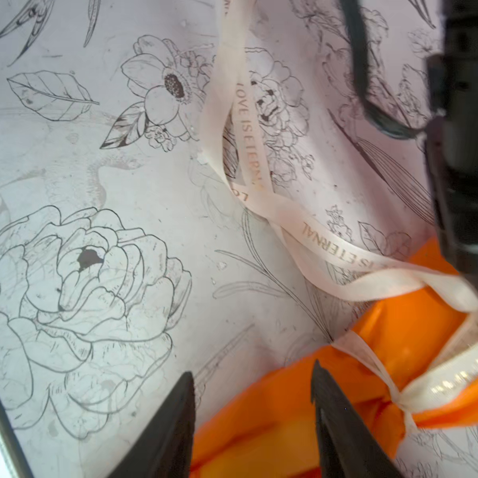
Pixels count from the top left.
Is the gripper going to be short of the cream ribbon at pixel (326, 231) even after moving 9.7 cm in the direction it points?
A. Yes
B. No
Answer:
A
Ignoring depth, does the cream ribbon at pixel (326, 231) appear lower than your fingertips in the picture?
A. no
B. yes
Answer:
A
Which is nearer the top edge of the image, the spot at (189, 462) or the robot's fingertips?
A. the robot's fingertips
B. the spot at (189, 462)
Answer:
A
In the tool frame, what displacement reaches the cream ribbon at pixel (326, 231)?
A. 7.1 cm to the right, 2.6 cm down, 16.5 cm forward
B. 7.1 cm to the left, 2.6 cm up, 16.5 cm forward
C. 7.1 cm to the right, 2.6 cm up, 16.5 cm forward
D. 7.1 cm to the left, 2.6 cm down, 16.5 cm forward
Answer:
A
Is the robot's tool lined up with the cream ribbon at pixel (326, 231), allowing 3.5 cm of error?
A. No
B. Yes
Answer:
A
